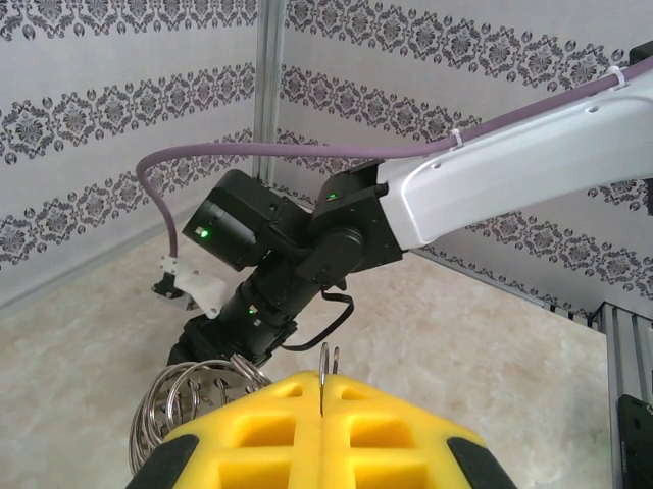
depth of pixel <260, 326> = 34.5 centimeters
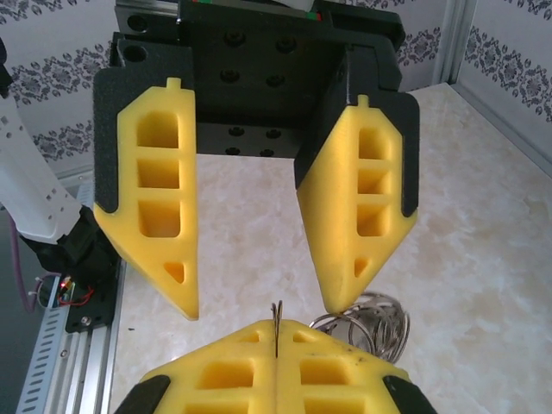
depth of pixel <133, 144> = 9.0 centimeters
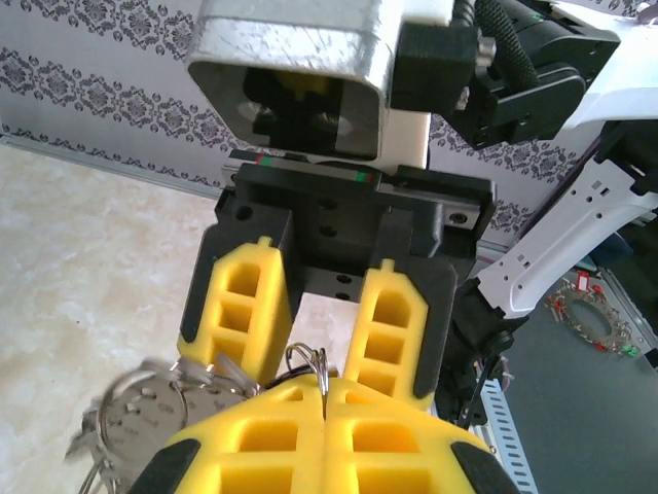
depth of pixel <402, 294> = 11.9 centimeters
